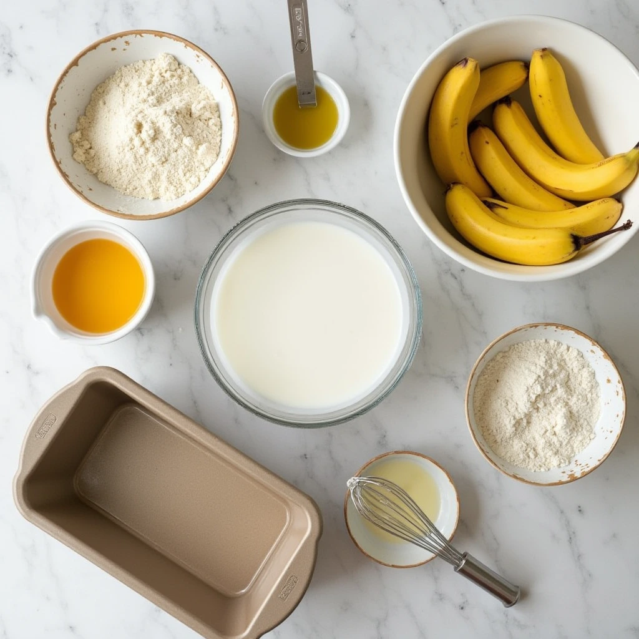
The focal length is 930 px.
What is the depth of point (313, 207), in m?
0.822
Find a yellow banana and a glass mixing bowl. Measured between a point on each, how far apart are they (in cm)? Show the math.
Yellow banana: pixel (511, 235), depth: about 75.5 cm
Glass mixing bowl: pixel (271, 222), depth: about 83.0 cm
Offset in the image plane: about 20.0 cm
Depth offset = 83.0 - 75.5 = 7.5 cm
Distance = sqrt(offset in the image plane^2 + depth offset^2) = sqrt(20.0^2 + 7.5^2) = 21.4 cm
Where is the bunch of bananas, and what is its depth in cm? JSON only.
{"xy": [522, 163], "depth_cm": 79.5}
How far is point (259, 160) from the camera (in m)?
0.844
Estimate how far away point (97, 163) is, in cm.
81.4
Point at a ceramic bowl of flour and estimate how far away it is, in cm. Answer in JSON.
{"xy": [79, 100], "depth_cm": 81.3}
